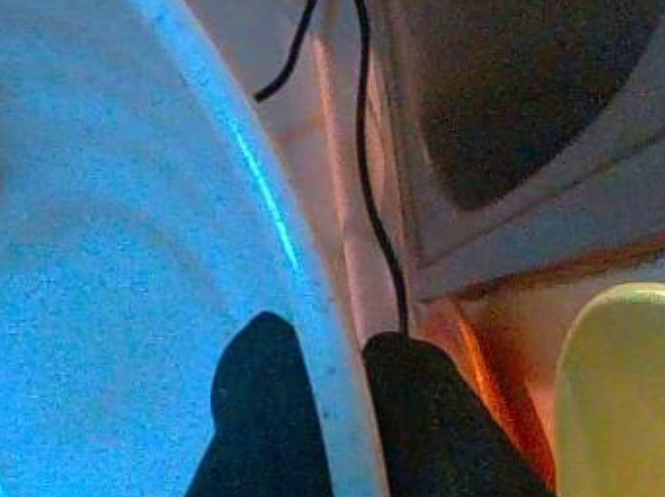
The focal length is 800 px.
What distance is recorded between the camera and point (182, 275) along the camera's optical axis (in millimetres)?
117

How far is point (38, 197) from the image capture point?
12.9 cm

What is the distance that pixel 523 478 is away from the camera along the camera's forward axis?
6.7 cm

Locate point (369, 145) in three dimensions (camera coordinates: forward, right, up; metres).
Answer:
(0.534, 0.024, 0.068)

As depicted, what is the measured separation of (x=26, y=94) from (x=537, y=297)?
18.8 centimetres

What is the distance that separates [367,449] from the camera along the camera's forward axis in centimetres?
6.7

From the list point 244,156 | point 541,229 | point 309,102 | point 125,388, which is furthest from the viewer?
point 309,102

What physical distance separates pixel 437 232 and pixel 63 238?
0.312 m

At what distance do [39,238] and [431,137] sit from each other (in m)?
0.336

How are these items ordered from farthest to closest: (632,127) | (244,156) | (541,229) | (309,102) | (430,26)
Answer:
(309,102) > (430,26) > (541,229) > (632,127) > (244,156)

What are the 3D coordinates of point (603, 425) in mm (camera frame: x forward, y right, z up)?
(185, 63, -42)

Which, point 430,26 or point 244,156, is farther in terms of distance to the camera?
point 430,26

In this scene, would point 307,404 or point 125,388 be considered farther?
point 125,388

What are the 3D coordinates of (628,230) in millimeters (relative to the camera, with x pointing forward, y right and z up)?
(176, 65, 4)

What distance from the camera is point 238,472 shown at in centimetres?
6.6

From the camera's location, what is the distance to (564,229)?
0.213 m

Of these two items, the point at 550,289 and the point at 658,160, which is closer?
the point at 658,160

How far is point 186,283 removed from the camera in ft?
0.386

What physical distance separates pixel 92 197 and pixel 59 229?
0.46 inches

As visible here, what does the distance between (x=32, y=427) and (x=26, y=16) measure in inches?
3.12

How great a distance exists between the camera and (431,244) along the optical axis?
440mm

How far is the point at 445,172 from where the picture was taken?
16.77 inches

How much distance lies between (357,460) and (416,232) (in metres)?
0.403
